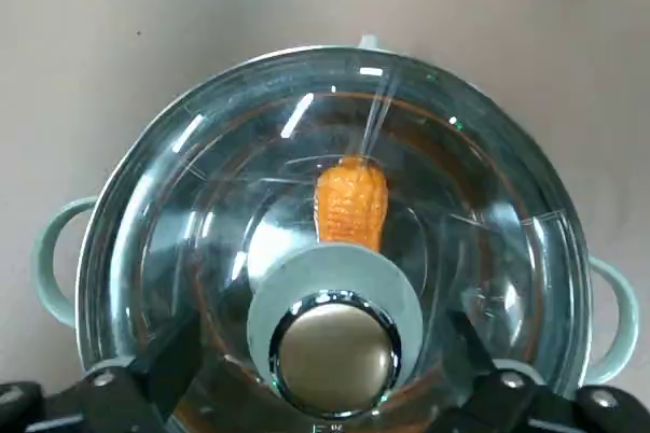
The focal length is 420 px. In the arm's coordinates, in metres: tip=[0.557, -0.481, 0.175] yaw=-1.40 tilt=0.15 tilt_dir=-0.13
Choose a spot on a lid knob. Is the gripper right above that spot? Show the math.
Lid knob: at (335, 341)
Where the gripper would land: (324, 319)
Offset right in the image ≈ 0.004 m
Offset up in the image ≈ 0.004 m
Image right, in the arm's axes = (cos(yaw), sin(yaw)) = (cos(-1.40), sin(-1.40)) = (0.170, -0.985)
Image up, in the arm's axes = (-sin(yaw), cos(yaw)) = (0.985, 0.170)
Move = offset right × image right + offset up × image up = 0.004 × (0.170, -0.985) + 0.004 × (0.985, 0.170) = (0.005, -0.003) m
Goal = tip + move = (0.557, -0.481) + (0.005, -0.003) = (0.562, -0.484) m
Distance to move = √(0.005² + (-0.003)²) = 0.006 m
Lined up (within 0.02 m)? 0.006 < 0.02, so yes
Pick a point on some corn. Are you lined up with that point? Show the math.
Corn: at (349, 201)
Where the gripper would land: (324, 319)
Offset right in the image ≈ 0.011 m
Offset up in the image ≈ 0.042 m
Image right, in the arm's axes = (cos(yaw), sin(yaw)) = (cos(-1.40), sin(-1.40)) = (0.170, -0.985)
Image up, in the arm's axes = (-sin(yaw), cos(yaw)) = (0.985, 0.170)
Move = offset right × image right + offset up × image up = 0.011 × (0.170, -0.985) + 0.042 × (0.985, 0.170) = (0.043, -0.004) m
Goal = tip + move = (0.557, -0.481) + (0.043, -0.004) = (0.600, -0.485) m
Distance to move = √(0.043² + (-0.004)²) = 0.043 m
Lined up (within 0.02 m)? 0.043 ≥ 0.02, so no
